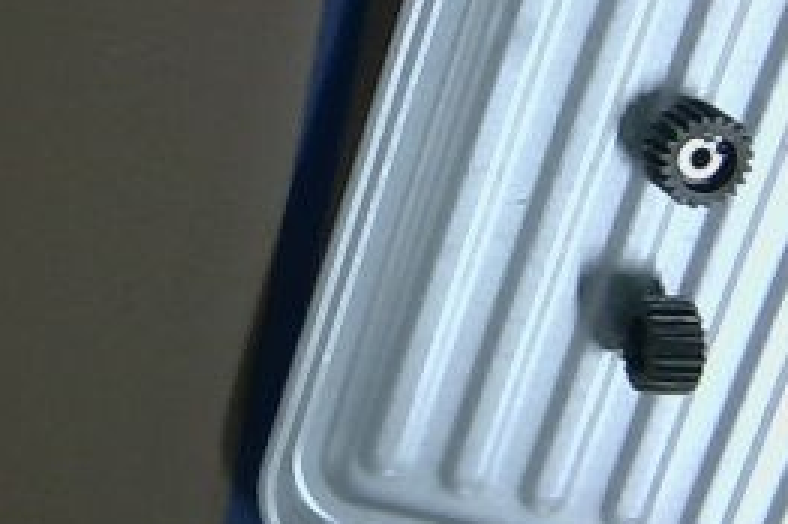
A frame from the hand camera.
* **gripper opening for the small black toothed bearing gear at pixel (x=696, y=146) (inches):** 0.9
